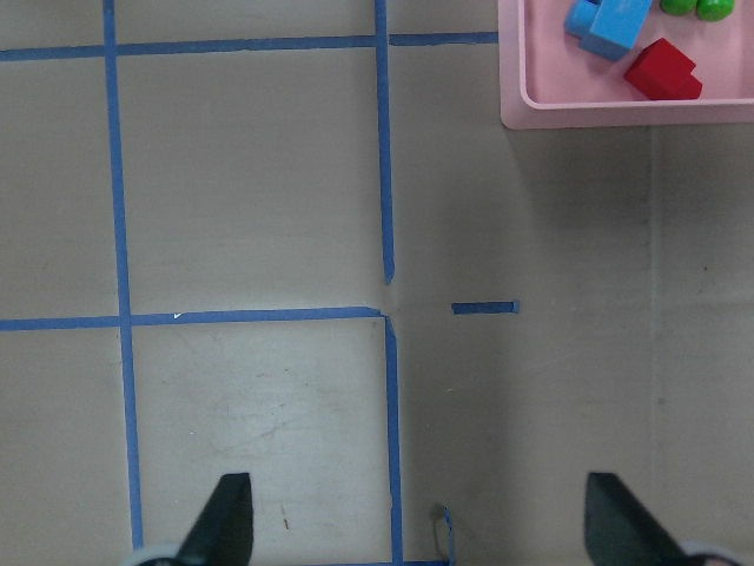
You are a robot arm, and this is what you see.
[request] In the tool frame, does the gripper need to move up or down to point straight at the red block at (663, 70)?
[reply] up
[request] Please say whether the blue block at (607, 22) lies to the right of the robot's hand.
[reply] yep
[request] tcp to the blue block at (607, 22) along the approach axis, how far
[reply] 31.6 cm
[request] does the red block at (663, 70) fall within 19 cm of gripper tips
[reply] nope
